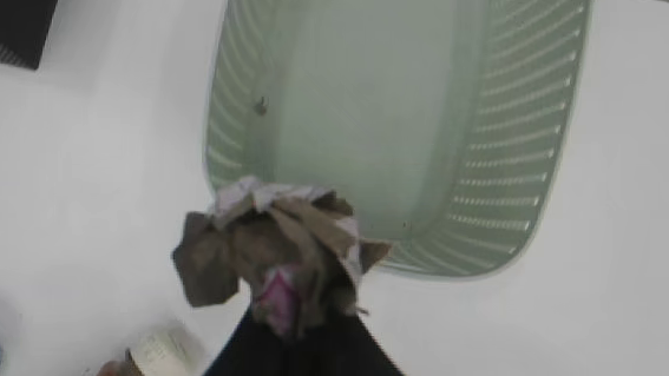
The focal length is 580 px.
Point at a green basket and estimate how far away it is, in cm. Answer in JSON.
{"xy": [399, 55], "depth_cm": 34.8}
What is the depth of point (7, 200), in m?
0.320
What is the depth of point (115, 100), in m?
0.330
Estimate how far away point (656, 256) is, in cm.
34.1
